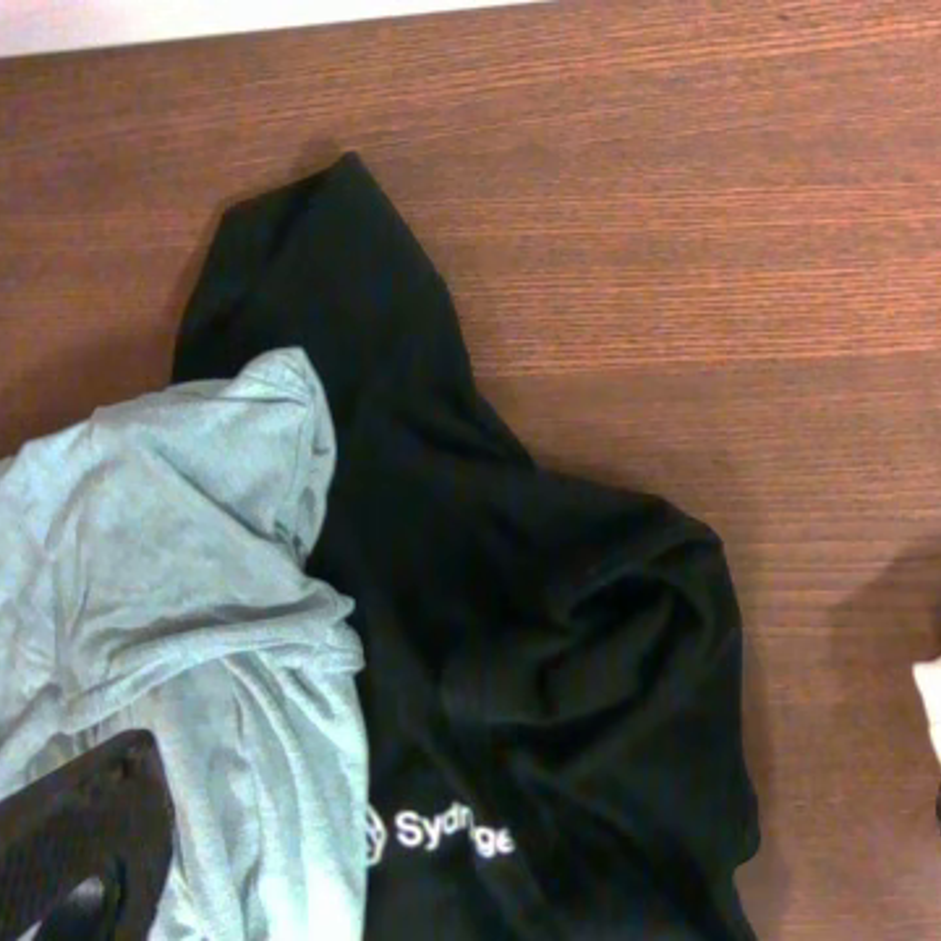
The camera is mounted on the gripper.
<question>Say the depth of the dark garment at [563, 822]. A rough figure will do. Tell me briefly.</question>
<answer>Roughly 291 mm.</answer>
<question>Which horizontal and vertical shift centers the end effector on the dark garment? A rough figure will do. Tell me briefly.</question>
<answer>1 mm right and 164 mm down, then it's aligned.</answer>
